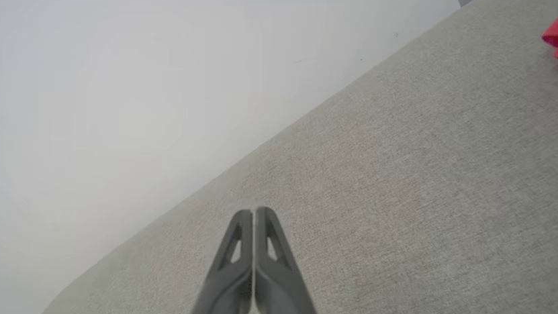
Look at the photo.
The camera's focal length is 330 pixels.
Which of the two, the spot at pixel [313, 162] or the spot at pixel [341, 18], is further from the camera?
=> The spot at pixel [341, 18]
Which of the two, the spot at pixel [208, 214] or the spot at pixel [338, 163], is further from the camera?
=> The spot at pixel [208, 214]
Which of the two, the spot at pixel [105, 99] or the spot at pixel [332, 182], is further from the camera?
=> The spot at pixel [105, 99]
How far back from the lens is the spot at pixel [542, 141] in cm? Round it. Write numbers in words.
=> Twenty-one centimetres
